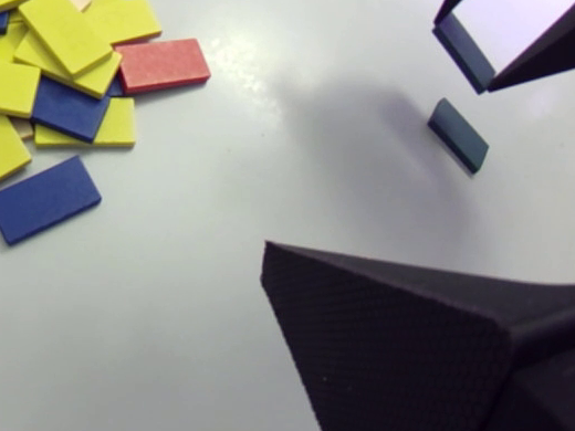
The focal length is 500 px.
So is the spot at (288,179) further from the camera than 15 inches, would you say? no
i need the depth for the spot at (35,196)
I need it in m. Roughly 0.177 metres from the viewpoint.
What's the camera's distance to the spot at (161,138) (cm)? That's 21.0 centimetres.
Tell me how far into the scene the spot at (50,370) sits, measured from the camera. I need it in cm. Somewhere near 17.0 centimetres.
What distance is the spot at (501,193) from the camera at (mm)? Estimated at 290 millimetres.
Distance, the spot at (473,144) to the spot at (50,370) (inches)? I'd say 9.7 inches.
